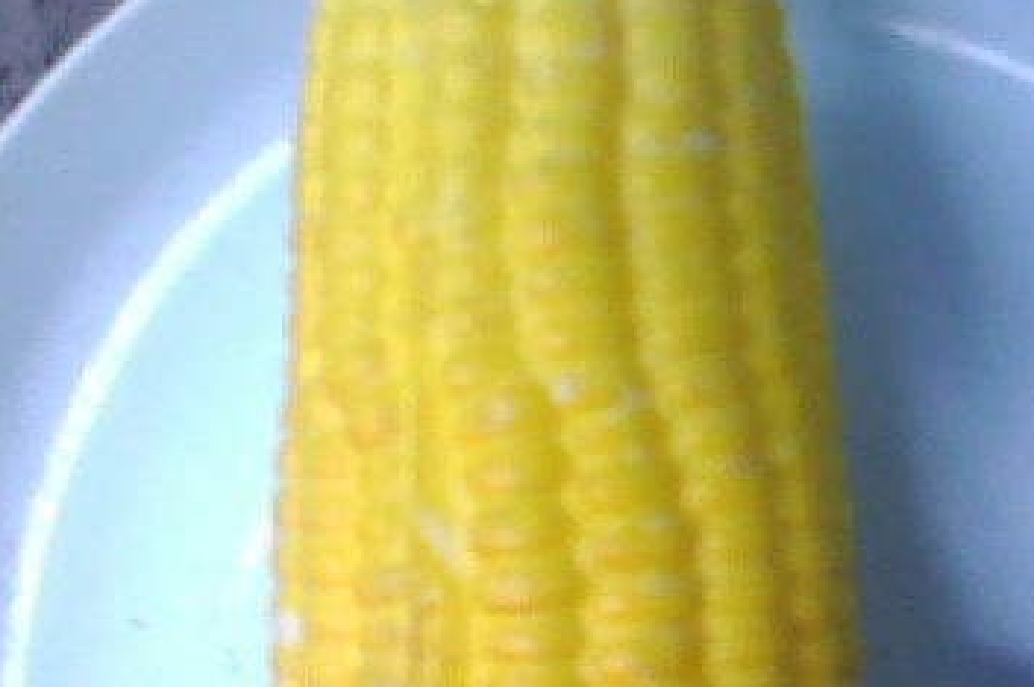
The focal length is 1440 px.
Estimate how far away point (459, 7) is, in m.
0.11
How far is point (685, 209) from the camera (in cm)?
10.9
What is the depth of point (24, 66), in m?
0.18
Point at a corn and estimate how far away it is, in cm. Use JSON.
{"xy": [565, 659], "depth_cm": 10.6}
